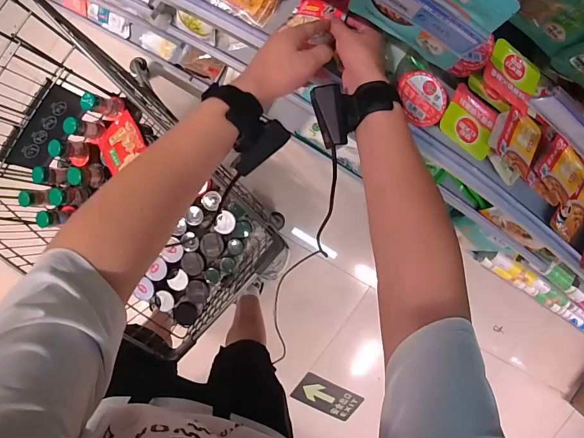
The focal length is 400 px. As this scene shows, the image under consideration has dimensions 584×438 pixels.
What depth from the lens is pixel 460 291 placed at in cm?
33.8

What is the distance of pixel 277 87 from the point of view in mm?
377

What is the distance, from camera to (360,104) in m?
0.416

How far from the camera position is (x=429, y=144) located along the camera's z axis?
54.8cm

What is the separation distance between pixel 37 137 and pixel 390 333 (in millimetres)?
829

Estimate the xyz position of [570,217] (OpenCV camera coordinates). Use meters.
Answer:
(0.490, 0.012, 0.567)

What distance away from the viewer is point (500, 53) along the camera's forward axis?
0.463 m

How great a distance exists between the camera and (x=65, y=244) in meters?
0.276

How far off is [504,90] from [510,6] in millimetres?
279

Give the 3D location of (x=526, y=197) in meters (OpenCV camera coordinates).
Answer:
(0.381, -0.024, 0.558)

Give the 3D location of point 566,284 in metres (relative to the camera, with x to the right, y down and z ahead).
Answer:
(0.931, 0.246, 1.088)

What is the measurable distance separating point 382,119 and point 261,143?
0.426 ft

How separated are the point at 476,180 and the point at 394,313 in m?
0.334

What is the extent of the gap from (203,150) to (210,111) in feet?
0.129

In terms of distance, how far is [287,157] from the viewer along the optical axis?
142.0 centimetres

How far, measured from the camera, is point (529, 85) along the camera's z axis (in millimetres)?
477

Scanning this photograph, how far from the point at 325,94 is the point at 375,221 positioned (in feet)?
0.484

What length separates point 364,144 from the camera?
0.412 m
